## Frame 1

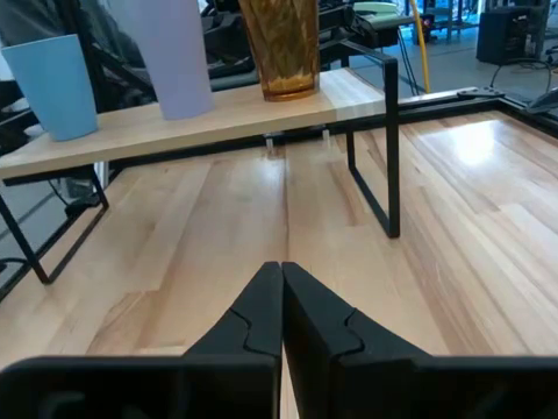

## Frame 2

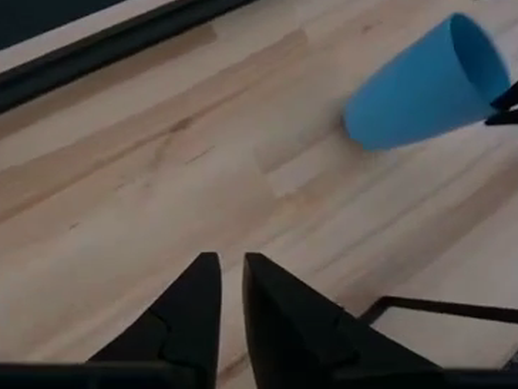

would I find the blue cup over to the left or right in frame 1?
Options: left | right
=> left
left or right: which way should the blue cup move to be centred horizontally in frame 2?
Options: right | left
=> left
